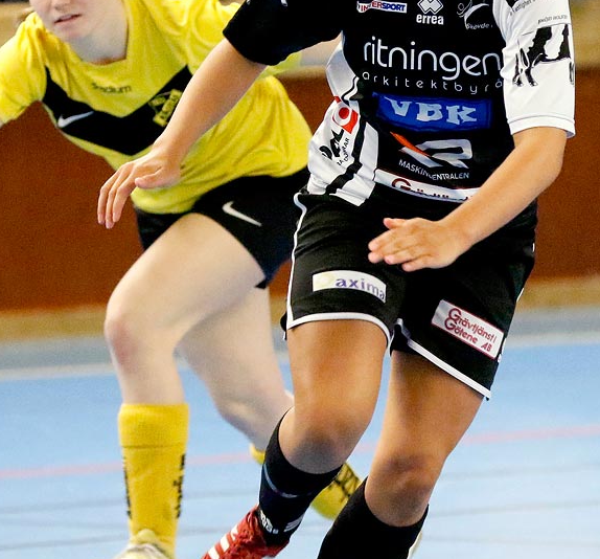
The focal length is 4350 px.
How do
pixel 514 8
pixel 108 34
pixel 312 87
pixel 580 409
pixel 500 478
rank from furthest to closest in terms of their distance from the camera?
pixel 312 87, pixel 580 409, pixel 500 478, pixel 108 34, pixel 514 8

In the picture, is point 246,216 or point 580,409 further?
point 580,409

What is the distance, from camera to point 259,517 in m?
9.22

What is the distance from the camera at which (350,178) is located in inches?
348

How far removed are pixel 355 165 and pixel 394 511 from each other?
759 mm

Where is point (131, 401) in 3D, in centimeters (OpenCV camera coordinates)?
(-40, 29, 1039)

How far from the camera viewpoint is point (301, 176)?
11242mm

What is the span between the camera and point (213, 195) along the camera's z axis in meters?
10.9

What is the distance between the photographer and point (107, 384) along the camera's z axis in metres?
17.6

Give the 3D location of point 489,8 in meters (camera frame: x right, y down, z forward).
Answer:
(0.37, -0.52, 8.45)

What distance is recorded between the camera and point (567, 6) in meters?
8.39

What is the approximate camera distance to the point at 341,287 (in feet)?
27.8

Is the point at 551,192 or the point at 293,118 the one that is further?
the point at 551,192

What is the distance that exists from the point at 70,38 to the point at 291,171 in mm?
1076

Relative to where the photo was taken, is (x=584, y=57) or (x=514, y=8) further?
(x=584, y=57)

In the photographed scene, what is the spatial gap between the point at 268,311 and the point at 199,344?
15.1 inches

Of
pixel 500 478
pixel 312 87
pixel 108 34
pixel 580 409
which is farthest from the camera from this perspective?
pixel 312 87

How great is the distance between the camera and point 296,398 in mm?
8579

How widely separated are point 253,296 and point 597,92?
404 inches

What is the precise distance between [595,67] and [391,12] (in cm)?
1245

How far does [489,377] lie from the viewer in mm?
8554

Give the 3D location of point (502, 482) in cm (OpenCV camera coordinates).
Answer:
(63, 63, 1351)

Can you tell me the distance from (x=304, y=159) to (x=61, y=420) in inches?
195
